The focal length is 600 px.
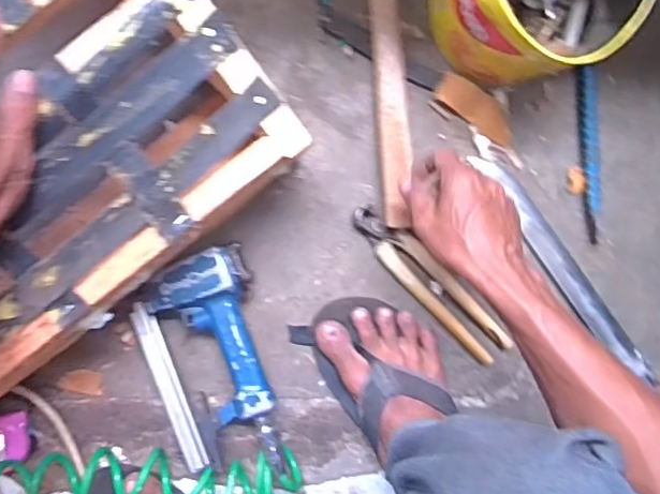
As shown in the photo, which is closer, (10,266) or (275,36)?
(10,266)

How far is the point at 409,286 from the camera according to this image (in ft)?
2.10

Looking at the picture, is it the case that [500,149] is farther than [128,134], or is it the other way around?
[500,149]

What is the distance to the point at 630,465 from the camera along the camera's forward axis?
0.40 metres

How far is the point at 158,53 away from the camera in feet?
1.45

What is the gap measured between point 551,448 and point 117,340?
46.6cm

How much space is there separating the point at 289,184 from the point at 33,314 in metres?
0.28

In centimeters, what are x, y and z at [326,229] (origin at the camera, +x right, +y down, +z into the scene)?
(-0.4, -1.8, 63.8)

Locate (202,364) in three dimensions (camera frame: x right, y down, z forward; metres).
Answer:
(-0.134, 0.124, 0.627)

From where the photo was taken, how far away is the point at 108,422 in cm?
61.9

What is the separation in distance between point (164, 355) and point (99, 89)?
26.8 cm

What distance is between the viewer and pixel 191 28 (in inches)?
17.64

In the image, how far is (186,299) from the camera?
577mm

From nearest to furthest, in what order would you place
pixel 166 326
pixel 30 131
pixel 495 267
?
1. pixel 30 131
2. pixel 495 267
3. pixel 166 326

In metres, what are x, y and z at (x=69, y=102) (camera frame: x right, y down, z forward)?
(-0.189, -0.105, 0.431)

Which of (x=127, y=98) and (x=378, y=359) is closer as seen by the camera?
(x=127, y=98)

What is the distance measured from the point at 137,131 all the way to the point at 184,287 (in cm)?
17.8

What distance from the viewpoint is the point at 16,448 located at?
0.58 metres

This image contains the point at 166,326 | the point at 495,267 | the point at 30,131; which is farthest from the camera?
the point at 166,326

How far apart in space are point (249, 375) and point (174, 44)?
313 mm

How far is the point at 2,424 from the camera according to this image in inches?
22.83

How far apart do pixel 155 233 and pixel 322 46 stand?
0.28m

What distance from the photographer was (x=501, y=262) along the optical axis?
46.6 centimetres
